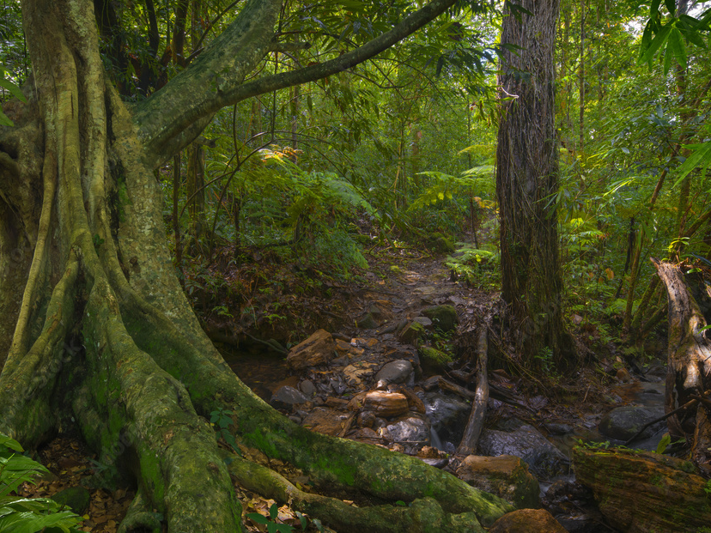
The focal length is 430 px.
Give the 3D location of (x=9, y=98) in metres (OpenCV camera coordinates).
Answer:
(-2.87, -1.39, 3.60)

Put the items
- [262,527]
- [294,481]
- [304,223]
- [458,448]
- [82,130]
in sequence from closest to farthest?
[262,527]
[294,481]
[82,130]
[458,448]
[304,223]

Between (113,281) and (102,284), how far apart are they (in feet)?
0.93

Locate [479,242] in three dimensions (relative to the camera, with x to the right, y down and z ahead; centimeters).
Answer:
(405, -78, 1408)

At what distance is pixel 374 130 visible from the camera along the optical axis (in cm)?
1501

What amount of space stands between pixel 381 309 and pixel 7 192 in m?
5.76

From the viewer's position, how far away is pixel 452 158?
48.1 feet

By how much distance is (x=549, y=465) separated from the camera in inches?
178

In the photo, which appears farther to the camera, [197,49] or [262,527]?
[197,49]

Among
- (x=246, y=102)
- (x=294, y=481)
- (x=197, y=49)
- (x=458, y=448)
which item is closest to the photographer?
(x=294, y=481)

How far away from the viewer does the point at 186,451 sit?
1.99m

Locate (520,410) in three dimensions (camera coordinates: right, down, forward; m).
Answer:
(2.11, 1.84, 5.51)

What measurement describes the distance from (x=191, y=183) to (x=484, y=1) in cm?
472

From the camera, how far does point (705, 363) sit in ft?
14.9

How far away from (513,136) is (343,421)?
4.43 meters

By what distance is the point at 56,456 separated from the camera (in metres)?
2.63

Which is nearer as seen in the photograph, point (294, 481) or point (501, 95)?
point (294, 481)

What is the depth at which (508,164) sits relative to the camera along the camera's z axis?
609cm

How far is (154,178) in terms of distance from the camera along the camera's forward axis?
152 inches

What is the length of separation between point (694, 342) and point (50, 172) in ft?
21.5

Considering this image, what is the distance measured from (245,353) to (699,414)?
531 cm

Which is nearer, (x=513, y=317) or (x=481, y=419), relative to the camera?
(x=481, y=419)

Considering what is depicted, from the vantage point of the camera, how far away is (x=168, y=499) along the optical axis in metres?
1.80
